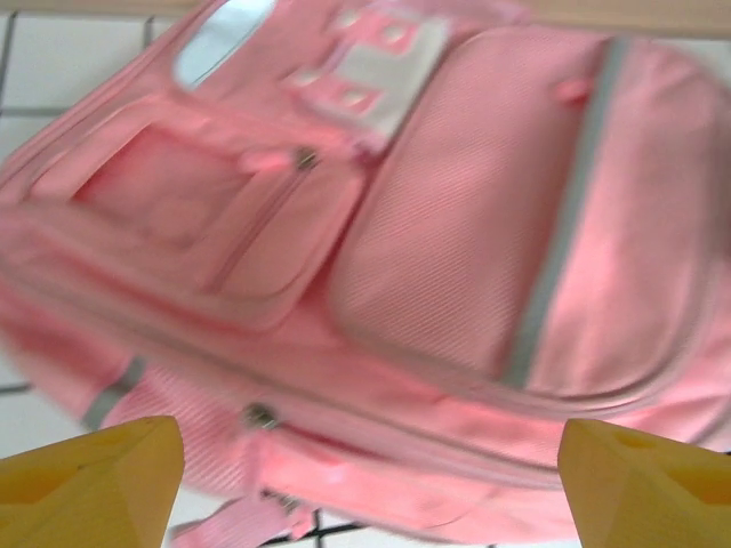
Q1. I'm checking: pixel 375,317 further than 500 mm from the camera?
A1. Nope.

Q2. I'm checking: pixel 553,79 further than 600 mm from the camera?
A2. Nope.

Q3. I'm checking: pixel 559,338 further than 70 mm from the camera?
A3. Yep.

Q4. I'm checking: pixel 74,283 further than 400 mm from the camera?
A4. Nope.

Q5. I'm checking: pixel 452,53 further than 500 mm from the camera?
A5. Nope.

